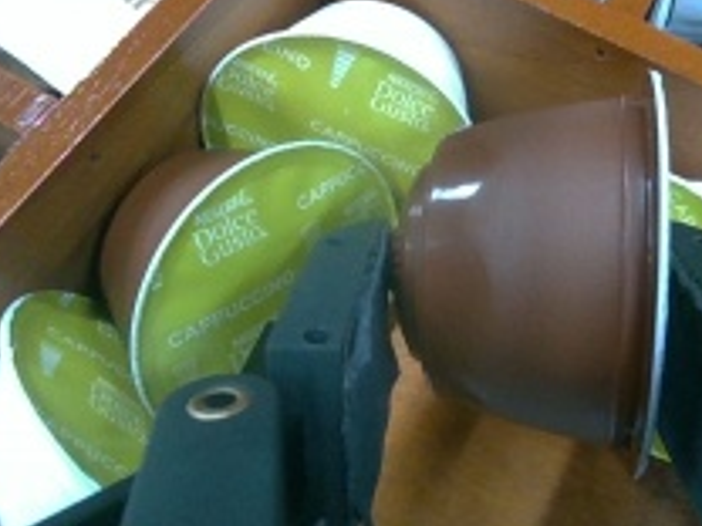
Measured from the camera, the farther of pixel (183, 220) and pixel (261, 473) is pixel (183, 220).
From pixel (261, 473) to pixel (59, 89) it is 90 millimetres.
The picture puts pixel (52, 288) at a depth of 122 millimetres.
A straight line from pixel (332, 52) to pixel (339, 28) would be 13 millimetres long.
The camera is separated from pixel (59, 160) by 112 millimetres.
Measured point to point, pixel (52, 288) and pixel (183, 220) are 31 millimetres apart.
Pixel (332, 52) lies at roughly 119 millimetres from the camera.
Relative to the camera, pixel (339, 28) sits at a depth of 129 millimetres.
